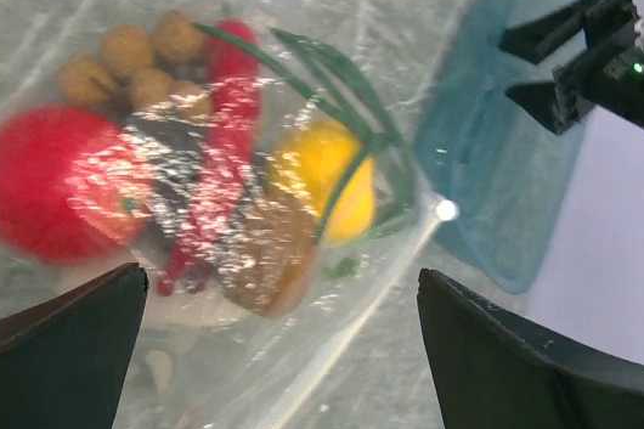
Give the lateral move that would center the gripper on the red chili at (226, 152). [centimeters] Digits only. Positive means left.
3.2
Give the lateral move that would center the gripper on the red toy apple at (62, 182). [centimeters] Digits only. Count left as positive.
9.9
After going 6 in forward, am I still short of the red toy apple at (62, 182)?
No.
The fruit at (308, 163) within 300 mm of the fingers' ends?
Yes.
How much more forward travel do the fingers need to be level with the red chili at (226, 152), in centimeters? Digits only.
9.9
